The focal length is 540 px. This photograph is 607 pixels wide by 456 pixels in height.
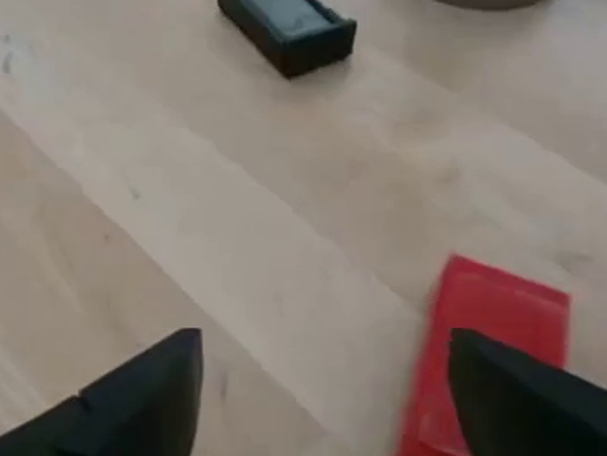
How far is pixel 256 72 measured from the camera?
0.23 metres

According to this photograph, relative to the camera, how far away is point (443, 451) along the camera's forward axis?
12.1 centimetres

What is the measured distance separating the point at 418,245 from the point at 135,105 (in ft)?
0.40

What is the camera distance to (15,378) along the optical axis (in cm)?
13.9

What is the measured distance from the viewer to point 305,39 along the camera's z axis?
0.22 meters

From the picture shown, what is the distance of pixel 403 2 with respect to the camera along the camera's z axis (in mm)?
274

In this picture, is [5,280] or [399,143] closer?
[5,280]

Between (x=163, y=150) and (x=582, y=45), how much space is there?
20.0cm

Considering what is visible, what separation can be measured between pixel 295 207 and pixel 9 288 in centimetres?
9.4

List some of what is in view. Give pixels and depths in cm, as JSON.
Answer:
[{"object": "flat red block", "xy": [498, 308], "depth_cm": 14.7}]

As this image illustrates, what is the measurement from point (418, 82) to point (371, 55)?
0.03 meters

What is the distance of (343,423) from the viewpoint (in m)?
0.14

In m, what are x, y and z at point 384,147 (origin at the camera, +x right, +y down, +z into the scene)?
(0.030, -0.030, 0.207)

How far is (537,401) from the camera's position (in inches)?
2.99

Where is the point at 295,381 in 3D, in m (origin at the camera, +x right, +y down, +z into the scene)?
(-0.002, 0.042, 0.145)

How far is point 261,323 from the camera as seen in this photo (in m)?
0.16

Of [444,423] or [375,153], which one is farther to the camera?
[375,153]

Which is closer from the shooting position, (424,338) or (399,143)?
(424,338)
